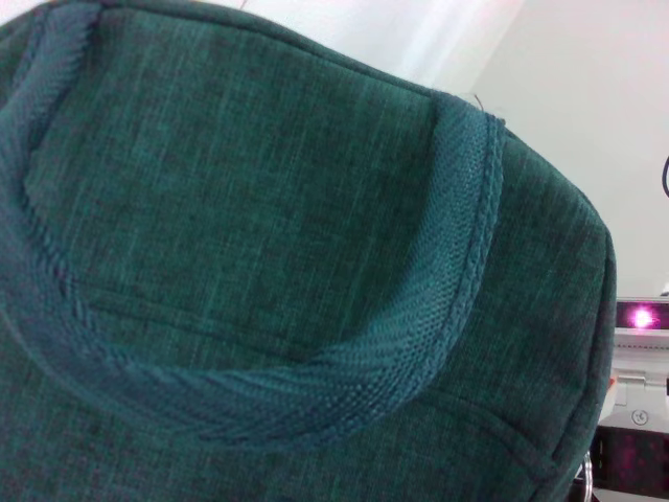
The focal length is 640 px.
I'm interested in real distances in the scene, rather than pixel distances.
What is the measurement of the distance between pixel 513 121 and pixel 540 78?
0.358 feet

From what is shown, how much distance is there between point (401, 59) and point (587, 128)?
58.9cm

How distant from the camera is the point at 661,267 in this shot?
4.422 ft

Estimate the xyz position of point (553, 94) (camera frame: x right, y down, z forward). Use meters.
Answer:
(0.488, -0.345, 1.390)

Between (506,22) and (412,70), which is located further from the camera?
(506,22)

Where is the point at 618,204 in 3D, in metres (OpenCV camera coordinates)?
(0.616, -0.105, 1.364)

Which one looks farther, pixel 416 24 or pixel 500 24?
pixel 500 24

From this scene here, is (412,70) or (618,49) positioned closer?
(412,70)

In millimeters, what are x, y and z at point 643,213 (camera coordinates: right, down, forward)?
(666, -84, 1358)

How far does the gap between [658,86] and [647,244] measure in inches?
13.33

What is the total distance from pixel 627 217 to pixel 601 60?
13.50 inches

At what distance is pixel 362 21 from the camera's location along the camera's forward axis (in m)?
0.82

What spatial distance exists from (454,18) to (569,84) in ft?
1.43

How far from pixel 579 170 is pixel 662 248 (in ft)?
0.77

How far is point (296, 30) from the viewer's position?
702 mm

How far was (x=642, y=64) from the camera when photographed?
1.37 meters

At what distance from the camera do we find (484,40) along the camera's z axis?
51.13 inches

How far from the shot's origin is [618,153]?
53.90 inches

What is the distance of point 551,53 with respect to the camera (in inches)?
54.93

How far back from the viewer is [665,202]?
53.40 inches

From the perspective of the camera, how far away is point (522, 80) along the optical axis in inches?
55.05
